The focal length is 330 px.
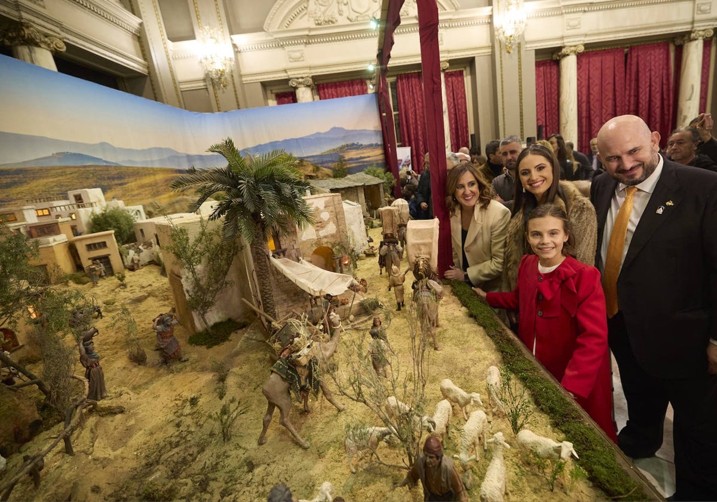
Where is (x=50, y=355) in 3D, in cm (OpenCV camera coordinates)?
(-437, 148, 463)

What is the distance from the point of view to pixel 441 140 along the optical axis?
5730 millimetres

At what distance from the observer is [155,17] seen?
43.5 ft

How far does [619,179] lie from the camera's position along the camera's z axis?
293 cm

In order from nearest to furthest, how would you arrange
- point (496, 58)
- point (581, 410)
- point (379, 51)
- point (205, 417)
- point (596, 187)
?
1. point (581, 410)
2. point (596, 187)
3. point (205, 417)
4. point (379, 51)
5. point (496, 58)

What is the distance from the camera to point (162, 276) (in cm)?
988

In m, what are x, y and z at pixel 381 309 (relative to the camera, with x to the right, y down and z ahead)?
(0.43, 1.10, 6.12)

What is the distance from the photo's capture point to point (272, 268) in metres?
5.97

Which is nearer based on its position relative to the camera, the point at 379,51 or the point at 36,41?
the point at 36,41

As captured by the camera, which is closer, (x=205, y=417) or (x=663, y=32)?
(x=205, y=417)

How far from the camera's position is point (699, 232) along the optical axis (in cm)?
263

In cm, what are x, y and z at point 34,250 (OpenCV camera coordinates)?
(-583, -2, 588)

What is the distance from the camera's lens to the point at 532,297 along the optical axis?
330 cm

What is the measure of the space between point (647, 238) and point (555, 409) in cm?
170

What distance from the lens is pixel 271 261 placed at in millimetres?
5855

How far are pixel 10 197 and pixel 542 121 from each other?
19906mm

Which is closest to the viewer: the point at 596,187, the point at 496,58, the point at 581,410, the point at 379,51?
the point at 581,410

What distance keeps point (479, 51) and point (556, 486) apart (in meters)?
17.0

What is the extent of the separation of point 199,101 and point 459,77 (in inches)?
480

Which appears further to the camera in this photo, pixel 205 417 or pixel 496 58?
pixel 496 58

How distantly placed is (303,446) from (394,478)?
1103 mm

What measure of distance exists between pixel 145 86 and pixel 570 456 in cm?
1744

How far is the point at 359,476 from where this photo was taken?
117 inches
